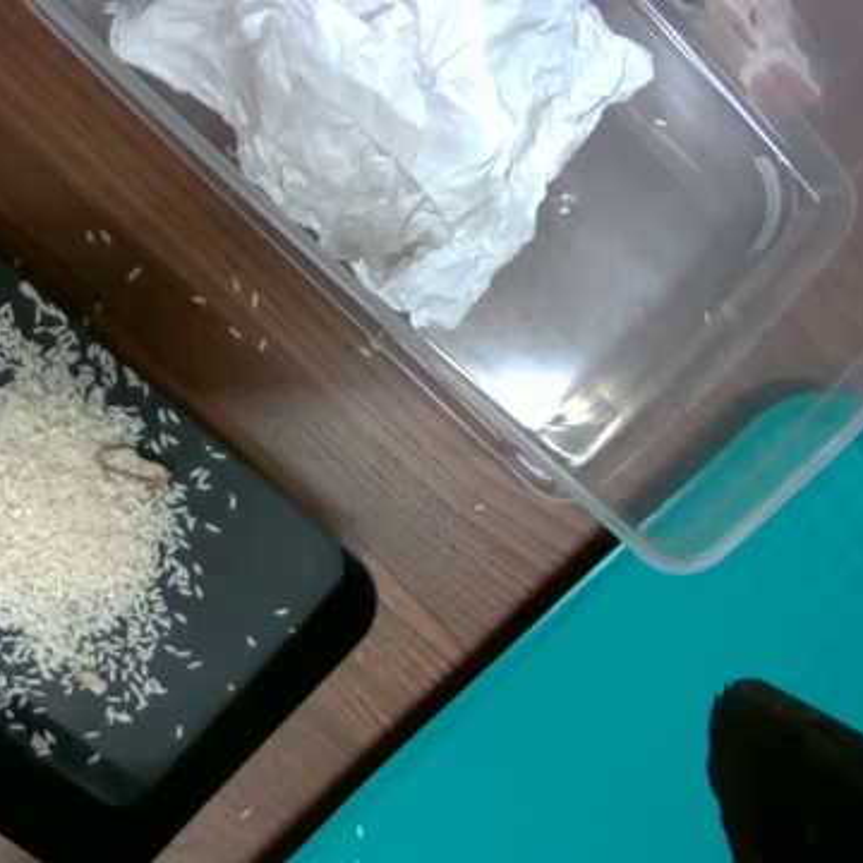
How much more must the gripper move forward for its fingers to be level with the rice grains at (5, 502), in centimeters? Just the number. 21.5
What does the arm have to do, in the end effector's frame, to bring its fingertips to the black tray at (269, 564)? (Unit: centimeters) left: 3.3 / down: 13.4 / forward: 21.7
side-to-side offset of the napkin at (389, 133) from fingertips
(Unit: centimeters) right: 1.7
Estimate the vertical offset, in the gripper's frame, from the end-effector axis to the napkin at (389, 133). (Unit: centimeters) up: 4.6
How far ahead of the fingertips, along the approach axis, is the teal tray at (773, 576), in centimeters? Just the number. 23.2
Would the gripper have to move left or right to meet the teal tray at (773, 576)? right
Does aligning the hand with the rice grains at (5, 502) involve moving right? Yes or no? No.
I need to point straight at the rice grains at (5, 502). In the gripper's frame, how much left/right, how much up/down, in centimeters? left: 14.4 / down: 10.1
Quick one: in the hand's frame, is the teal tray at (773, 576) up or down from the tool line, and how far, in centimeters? down: 15.1
